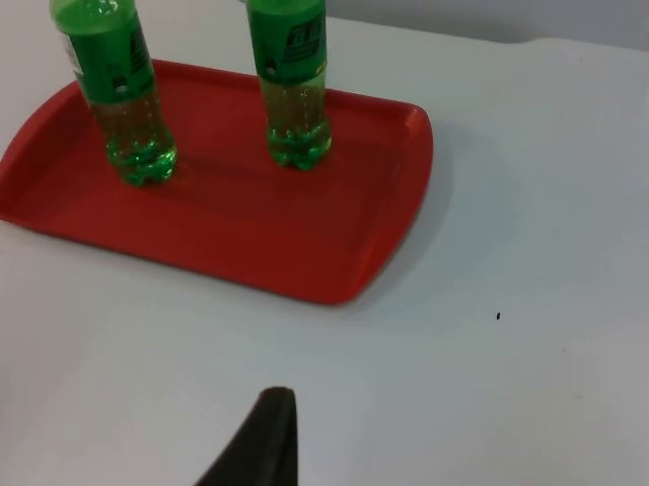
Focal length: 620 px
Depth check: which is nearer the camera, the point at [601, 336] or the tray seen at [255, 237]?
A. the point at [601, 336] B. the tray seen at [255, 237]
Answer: A.
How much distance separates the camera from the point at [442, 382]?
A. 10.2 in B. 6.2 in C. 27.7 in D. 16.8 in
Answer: D.
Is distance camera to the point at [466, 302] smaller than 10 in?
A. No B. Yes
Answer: A.
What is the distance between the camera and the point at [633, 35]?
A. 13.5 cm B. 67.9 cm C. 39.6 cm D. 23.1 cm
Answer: B.
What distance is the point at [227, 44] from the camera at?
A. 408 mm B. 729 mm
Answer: B.
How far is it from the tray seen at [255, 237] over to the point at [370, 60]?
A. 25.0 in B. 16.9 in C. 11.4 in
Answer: C.
